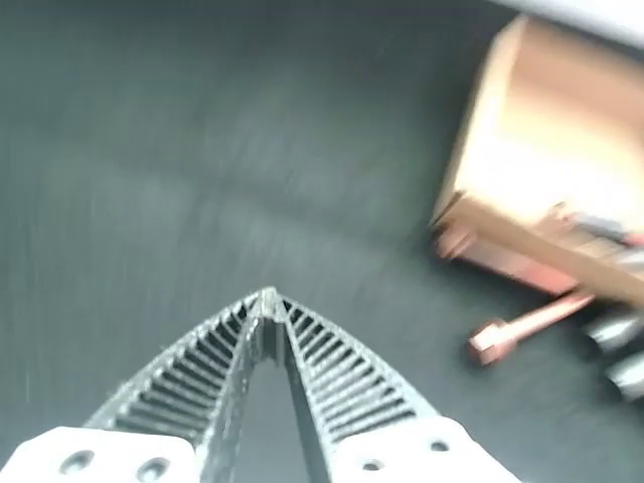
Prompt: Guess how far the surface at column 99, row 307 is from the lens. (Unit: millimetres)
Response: Close to 212 mm.

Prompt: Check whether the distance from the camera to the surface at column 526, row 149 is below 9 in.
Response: No.

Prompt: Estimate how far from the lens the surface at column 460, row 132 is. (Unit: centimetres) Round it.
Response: I'd say 31 cm.

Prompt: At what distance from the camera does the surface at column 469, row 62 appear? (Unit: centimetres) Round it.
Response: 34 cm.

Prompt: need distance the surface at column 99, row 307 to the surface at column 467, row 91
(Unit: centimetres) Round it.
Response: My estimate is 27 cm.

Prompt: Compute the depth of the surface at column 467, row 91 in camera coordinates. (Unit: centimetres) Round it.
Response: I'd say 33 cm.

